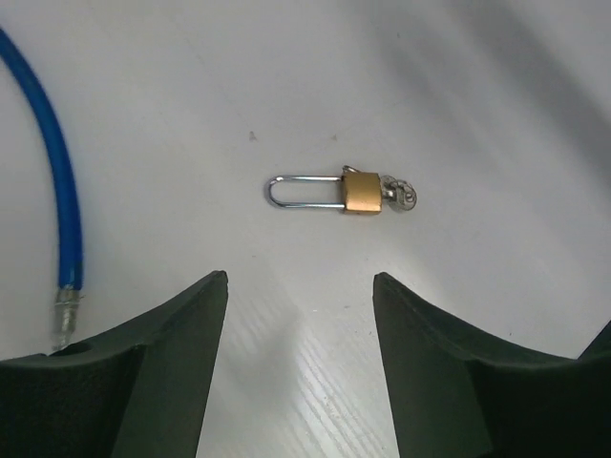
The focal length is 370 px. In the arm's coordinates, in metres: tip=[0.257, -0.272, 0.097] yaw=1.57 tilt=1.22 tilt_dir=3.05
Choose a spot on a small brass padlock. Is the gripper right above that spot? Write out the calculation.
Small brass padlock: at (366, 190)
Spot straight below the gripper: (266, 309)
Error right in the picture: about 0.064 m
Error up in the picture: about 0.081 m
Picture right, in the arm's axes = (cos(yaw), sin(yaw)) = (cos(1.57), sin(1.57)) = (0.001, 1.000)
Picture up, in the arm's axes = (-sin(yaw), cos(yaw)) = (-1.000, 0.001)
Move = error right * picture right + error up * picture up = 0.064 * (0.001, 1.000) + 0.081 * (-1.000, 0.001) = (-0.081, 0.064) m
Goal = tip + move = (0.257, -0.272) + (-0.081, 0.064) = (0.176, -0.208) m
Length of the move = sqrt((-0.081)^2 + 0.064^2) = 0.103 m
Lined up (within 0.02 m)? 0.103 >= 0.02, so no
